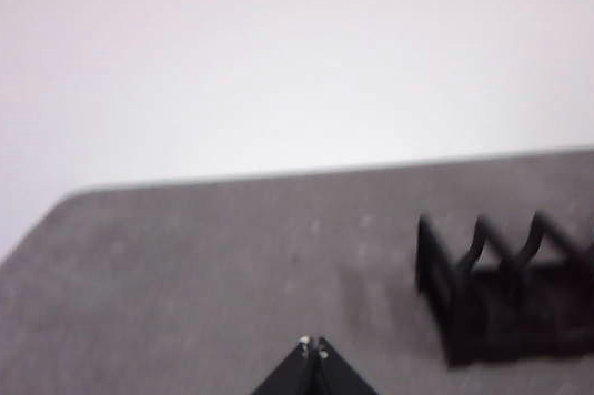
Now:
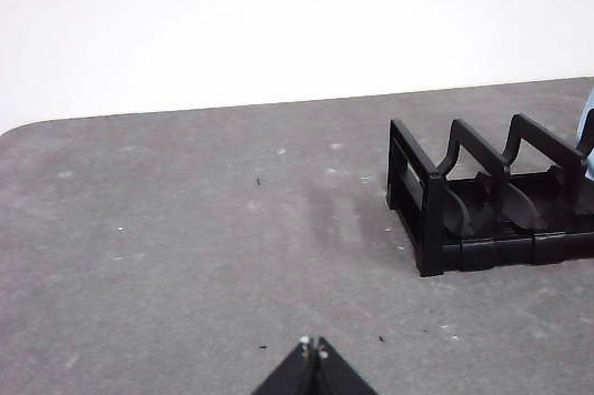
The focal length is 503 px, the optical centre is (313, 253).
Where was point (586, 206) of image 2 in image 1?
out of view
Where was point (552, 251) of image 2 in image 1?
[573, 348]
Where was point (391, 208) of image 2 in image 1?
[419, 293]
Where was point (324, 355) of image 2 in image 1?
on the gripper
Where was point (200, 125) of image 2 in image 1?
[239, 196]
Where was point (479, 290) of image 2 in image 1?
[503, 385]
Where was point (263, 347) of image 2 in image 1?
out of view
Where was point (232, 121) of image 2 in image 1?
[269, 192]
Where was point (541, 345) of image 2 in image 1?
out of view
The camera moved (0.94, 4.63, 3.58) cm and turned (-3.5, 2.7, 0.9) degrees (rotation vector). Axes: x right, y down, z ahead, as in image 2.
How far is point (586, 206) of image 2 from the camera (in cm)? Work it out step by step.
In image 1: out of view, so can't triangulate
Estimated depth ~ 40.3 cm
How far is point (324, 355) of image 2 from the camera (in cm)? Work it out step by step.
In image 1: it moves with the camera, so can't triangulate
Estimated depth ~ 11.9 cm
